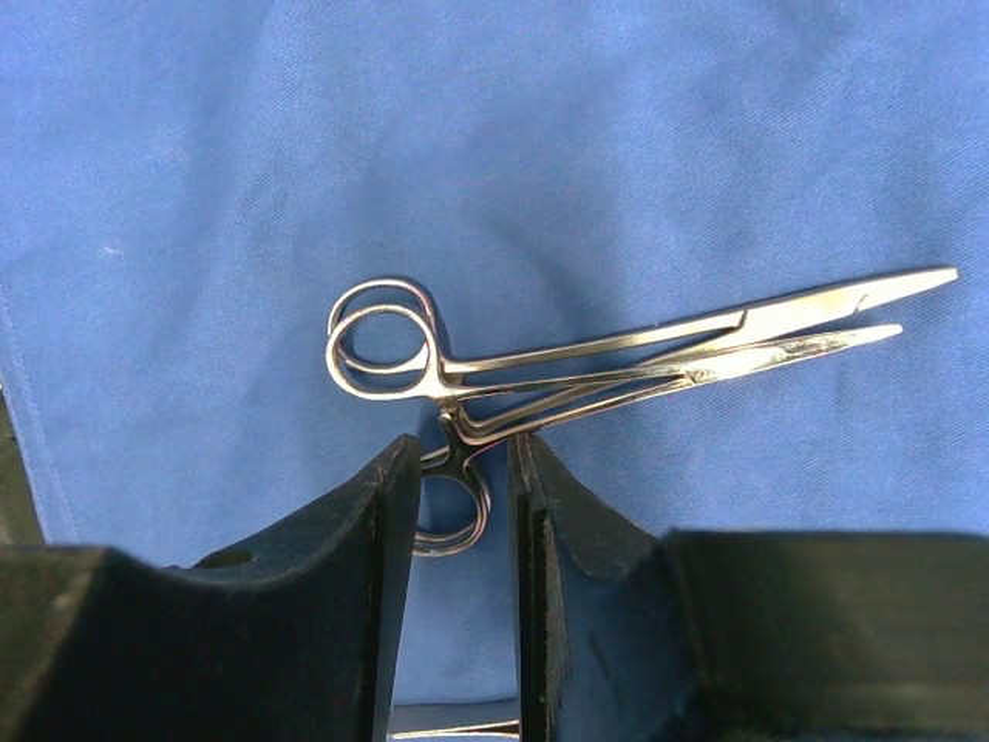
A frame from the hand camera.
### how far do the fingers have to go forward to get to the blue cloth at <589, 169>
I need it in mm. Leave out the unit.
39

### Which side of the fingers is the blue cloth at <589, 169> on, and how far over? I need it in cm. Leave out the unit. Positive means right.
3.0

